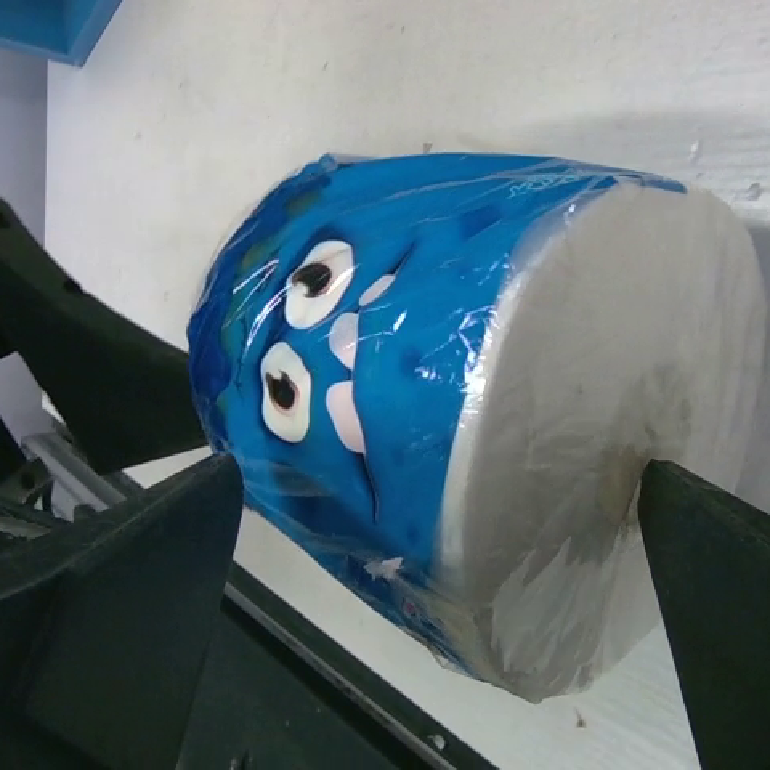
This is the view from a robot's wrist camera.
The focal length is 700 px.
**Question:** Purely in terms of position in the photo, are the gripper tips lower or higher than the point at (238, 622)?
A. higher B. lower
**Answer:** A.

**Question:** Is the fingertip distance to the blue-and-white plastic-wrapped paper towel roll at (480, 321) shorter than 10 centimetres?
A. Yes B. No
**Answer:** A.

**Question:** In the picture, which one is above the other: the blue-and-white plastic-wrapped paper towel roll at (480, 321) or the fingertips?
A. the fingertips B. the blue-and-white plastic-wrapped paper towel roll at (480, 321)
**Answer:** B.

